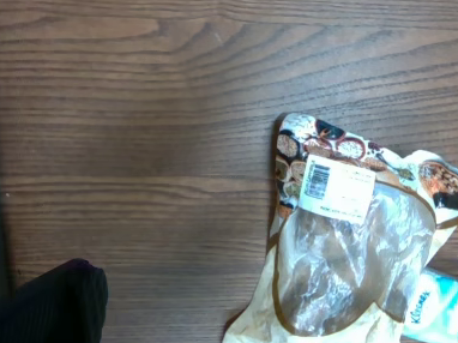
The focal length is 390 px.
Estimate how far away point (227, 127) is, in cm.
30.8
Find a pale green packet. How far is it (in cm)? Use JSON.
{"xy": [440, 320], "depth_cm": 30.4}
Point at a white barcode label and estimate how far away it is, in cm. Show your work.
Location: (338, 182)
Opposite edges: (304, 181), (371, 199)
Span in the image = √((371 − 304)² + (199 − 181)²) = 69 px
Physical span ≈ 4.8 cm
Distance from the camera = focal length × physical span ÷ span in the image = 390 × 4.8 ÷ 69 = 27.1 cm
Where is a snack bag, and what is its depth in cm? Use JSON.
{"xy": [373, 205], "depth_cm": 27.1}
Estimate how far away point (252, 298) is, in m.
0.316
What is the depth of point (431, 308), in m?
0.303
